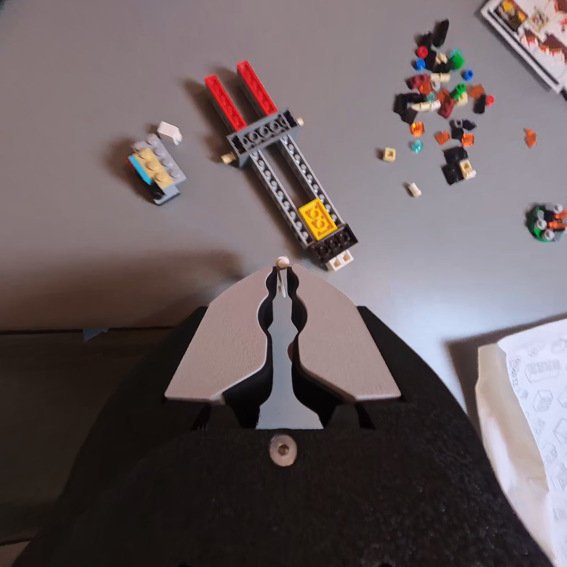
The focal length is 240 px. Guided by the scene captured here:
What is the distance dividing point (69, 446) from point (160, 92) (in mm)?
227

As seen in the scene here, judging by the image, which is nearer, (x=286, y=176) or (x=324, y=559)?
(x=324, y=559)

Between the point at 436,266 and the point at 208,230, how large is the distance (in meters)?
0.174

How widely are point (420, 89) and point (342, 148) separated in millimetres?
87

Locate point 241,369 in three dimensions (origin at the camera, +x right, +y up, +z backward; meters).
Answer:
(-0.012, -0.026, -0.070)

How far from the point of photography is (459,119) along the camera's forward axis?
7.79 inches

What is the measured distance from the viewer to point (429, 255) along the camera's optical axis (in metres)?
0.186

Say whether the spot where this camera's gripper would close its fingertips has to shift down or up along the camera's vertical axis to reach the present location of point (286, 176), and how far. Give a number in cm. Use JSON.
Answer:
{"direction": "up", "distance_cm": 7.0}

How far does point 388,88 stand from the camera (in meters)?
0.190

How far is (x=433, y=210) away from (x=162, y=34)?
0.236 metres

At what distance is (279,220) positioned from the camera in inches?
6.71

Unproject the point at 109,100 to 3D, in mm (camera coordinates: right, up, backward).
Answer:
(-116, 122, -158)

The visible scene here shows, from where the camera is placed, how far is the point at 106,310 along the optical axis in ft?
0.492

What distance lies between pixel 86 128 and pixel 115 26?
0.075m

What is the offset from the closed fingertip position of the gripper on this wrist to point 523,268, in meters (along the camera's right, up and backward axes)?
(0.200, 0.004, -0.054)

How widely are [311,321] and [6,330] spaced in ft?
0.601

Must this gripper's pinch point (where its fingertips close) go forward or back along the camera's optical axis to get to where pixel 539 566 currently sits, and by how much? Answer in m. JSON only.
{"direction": "back", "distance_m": 0.105}

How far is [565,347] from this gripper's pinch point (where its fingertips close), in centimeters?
23.4

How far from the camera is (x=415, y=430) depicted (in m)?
0.056

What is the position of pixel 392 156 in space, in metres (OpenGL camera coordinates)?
(0.083, 0.097, -0.182)

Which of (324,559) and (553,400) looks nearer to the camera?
(324,559)

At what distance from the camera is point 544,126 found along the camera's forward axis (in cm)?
21.0

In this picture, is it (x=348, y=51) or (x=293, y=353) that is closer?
(x=293, y=353)

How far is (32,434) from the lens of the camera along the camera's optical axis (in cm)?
13.0

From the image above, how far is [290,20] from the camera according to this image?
18.1 cm

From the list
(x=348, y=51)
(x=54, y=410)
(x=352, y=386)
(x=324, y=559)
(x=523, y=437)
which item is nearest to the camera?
(x=324, y=559)

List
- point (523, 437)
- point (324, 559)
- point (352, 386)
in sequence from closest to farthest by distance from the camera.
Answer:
1. point (324, 559)
2. point (352, 386)
3. point (523, 437)
